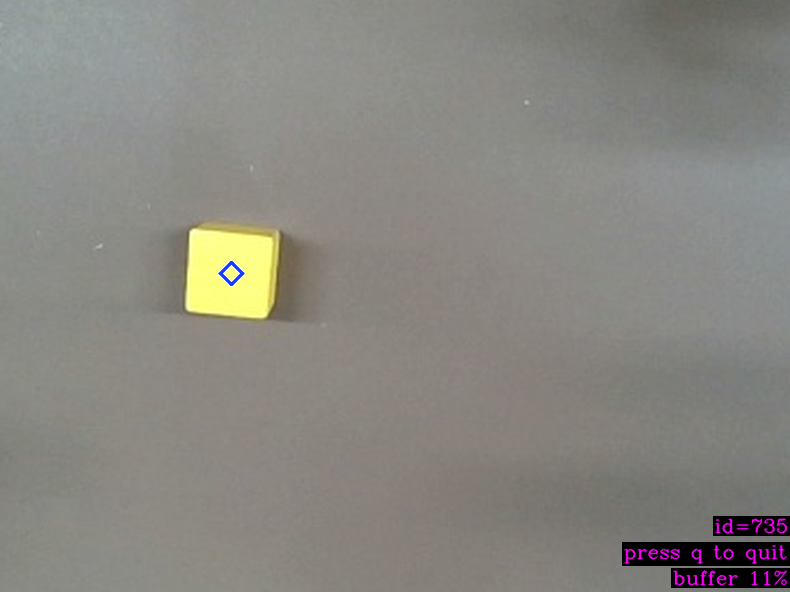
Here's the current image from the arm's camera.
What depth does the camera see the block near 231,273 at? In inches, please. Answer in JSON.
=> {"answer_in": 19.5}
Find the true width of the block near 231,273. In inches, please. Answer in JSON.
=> {"answer_in": 2.2}
